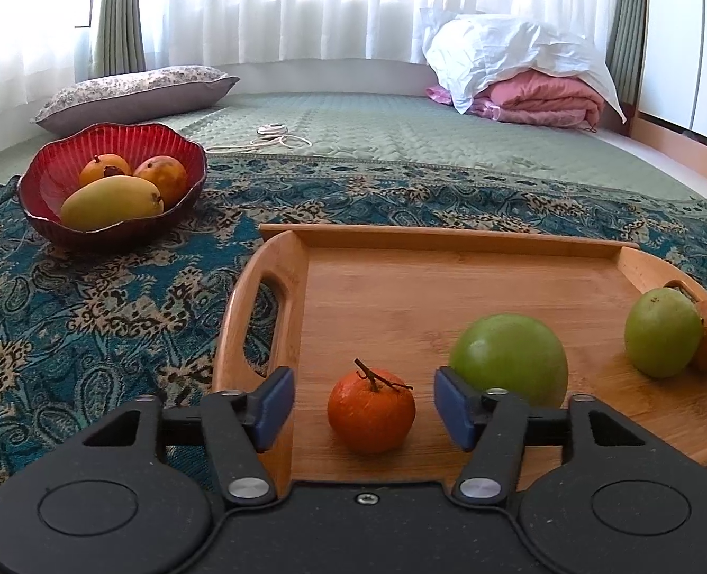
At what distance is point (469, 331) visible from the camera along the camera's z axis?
0.539 ft

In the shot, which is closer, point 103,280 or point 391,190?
point 103,280

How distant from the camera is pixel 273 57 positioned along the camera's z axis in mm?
1375

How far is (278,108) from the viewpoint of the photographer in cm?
108.2

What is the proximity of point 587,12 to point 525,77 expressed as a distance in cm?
69.5

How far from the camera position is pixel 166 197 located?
37.3 centimetres

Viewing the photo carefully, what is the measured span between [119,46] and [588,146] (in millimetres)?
1705

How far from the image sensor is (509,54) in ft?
3.577

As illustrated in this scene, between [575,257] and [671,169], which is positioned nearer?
[575,257]

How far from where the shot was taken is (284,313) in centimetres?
24.1

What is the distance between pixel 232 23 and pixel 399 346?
1.600 metres

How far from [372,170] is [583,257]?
1.020ft

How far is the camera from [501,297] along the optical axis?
0.278 metres

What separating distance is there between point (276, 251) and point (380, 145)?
478mm

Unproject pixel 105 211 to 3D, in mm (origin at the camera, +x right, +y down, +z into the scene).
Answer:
(-228, -67, 305)

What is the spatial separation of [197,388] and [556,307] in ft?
0.816

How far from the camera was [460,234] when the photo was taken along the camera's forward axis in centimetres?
32.5

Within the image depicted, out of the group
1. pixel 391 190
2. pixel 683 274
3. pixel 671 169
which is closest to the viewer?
pixel 683 274

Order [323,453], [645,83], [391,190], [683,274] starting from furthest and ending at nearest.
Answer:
[645,83] → [391,190] → [683,274] → [323,453]

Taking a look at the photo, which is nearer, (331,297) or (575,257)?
(331,297)

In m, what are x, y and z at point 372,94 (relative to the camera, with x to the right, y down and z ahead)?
(0.073, -0.770, 1.450)

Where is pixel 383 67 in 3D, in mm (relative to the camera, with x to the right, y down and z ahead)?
(115, -887, 1426)

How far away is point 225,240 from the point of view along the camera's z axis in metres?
0.341
